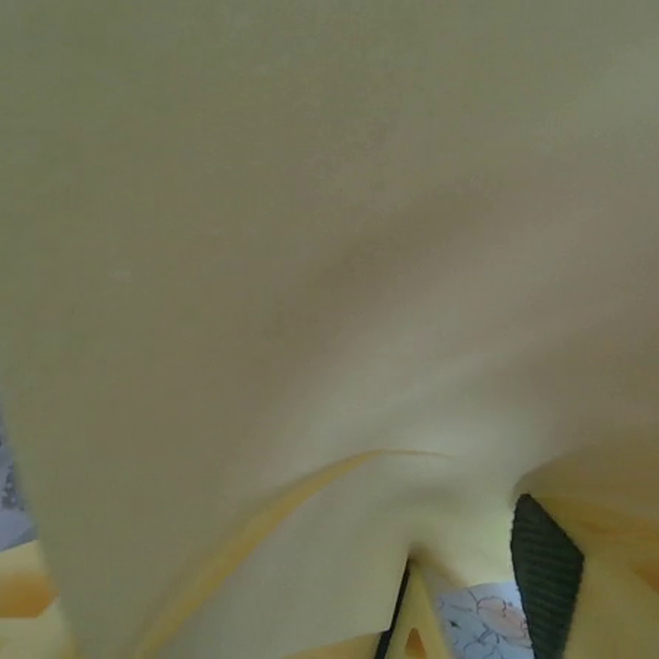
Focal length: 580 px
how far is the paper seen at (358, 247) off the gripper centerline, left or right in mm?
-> right by 1 millimeter
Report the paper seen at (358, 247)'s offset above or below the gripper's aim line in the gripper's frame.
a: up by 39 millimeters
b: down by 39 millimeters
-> a
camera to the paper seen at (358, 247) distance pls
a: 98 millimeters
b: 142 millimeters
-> a
